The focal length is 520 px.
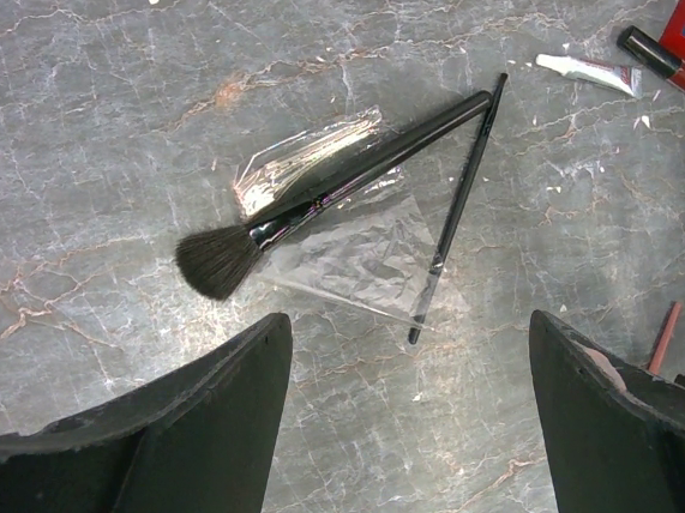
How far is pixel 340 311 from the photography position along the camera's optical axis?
0.298 metres

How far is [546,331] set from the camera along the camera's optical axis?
0.401 ft

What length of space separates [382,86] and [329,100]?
30 mm

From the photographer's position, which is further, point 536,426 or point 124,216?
point 536,426

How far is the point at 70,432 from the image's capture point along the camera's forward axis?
7.5 cm

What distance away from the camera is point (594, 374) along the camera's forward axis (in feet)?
0.298

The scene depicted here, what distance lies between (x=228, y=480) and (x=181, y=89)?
0.225 m

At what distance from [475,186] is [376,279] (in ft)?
0.261

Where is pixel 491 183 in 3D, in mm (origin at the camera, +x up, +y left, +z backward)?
(43, -87, -296)

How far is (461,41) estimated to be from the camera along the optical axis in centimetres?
28.5

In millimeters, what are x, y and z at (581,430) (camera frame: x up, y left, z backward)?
(-34, -47, -96)

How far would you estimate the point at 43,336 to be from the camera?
0.941 feet

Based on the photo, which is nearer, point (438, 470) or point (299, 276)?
point (299, 276)

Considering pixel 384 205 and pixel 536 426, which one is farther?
pixel 536 426

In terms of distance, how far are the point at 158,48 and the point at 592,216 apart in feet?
0.851

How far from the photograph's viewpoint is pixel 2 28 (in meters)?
0.268

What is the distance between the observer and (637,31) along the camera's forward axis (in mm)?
281

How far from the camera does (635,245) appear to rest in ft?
1.012

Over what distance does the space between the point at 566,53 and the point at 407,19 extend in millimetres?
97

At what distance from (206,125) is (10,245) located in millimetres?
113

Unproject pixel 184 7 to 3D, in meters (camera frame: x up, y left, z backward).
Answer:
(0.125, 0.078, -0.272)
